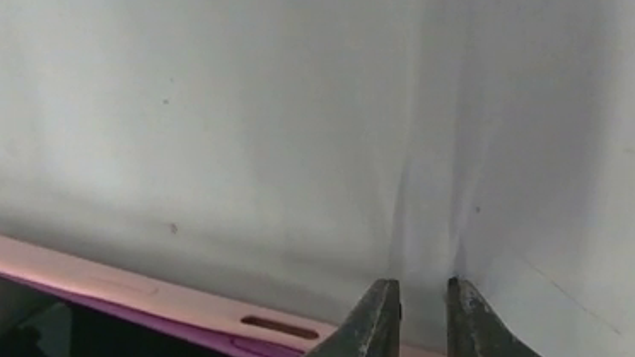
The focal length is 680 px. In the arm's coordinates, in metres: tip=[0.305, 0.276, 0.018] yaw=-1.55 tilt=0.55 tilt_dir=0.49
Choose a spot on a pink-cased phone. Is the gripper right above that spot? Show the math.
Pink-cased phone: at (255, 333)
Spot straight below the gripper: (422, 263)
Error right in the picture ~ -0.037 m
Error up in the picture ~ -0.017 m
Picture right, in the arm's axes = (cos(yaw), sin(yaw)) = (cos(-1.55), sin(-1.55)) = (0.021, -1.000)
Picture up, in the arm's axes = (-sin(yaw), cos(yaw)) = (1.000, 0.021)
Move = error right * picture right + error up * picture up = -0.037 * (0.021, -1.000) + (-0.017) * (1.000, 0.021) = (-0.018, 0.037) m
Target = tip + move = (0.305, 0.276) + (-0.018, 0.037) = (0.287, 0.313) m
Length of the move = sqrt((-0.018)**2 + 0.037**2) = 0.041 m
Lined up (within 0.02 m)? 0.041 >= 0.02, so no
